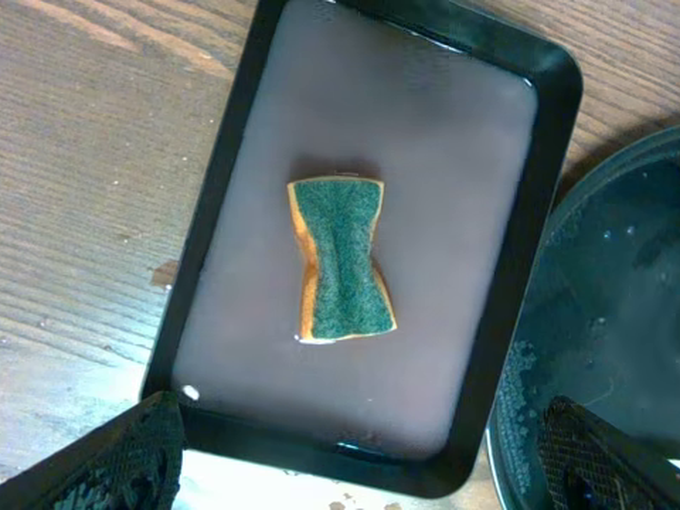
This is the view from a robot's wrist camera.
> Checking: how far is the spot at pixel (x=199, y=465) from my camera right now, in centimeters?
Close to 28cm.
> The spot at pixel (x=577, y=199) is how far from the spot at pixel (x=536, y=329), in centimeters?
Around 9cm.
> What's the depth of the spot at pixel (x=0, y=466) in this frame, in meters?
About 0.27m from the camera.
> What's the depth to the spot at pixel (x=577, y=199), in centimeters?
It's 29cm away.
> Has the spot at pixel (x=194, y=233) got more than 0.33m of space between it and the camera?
no
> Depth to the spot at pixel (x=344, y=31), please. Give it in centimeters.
It's roughly 28cm from the lens.
